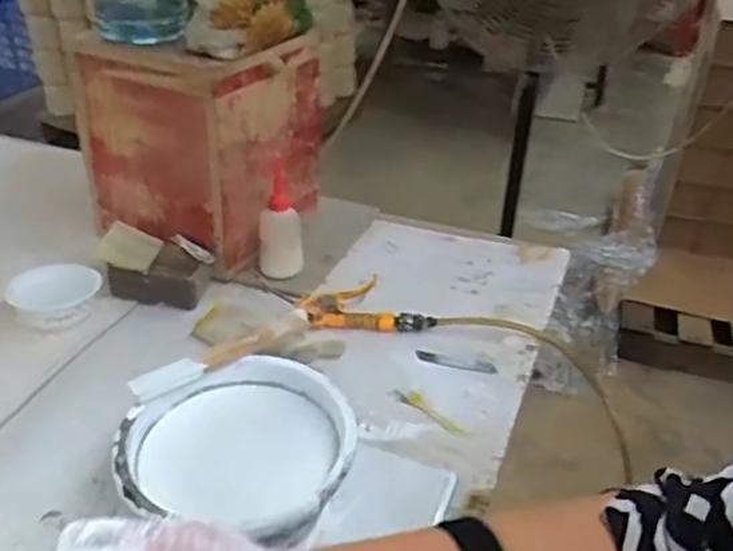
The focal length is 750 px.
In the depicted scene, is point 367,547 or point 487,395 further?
point 487,395

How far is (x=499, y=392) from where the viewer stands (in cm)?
88.4

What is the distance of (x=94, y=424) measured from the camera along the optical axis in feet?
2.722

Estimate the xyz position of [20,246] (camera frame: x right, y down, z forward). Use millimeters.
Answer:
(-523, -44, 1134)

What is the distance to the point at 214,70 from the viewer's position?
0.898 meters

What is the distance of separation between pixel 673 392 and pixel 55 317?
59.12 inches

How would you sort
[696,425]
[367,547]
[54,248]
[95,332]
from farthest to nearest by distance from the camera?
1. [696,425]
2. [54,248]
3. [95,332]
4. [367,547]

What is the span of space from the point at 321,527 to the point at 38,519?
27.6 centimetres

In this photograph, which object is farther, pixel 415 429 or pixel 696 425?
pixel 696 425

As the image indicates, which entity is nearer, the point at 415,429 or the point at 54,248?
the point at 415,429

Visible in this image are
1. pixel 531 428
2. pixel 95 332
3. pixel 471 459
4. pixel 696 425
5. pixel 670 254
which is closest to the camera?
pixel 471 459

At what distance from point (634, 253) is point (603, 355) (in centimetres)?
32.8

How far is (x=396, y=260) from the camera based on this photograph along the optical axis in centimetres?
114.2

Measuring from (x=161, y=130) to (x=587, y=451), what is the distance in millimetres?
1124

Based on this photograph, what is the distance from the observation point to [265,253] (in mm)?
1081

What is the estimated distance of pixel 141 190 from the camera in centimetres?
107.1

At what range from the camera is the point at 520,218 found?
2562mm

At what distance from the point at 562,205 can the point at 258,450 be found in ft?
6.596

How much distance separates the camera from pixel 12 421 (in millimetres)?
807

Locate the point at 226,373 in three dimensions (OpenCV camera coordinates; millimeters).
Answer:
(-148, 104, 794)

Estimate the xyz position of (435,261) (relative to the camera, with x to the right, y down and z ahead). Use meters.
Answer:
(0.105, -0.021, 1.142)

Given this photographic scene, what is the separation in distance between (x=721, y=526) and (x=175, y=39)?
88.8 centimetres

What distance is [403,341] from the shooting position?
3.185 feet
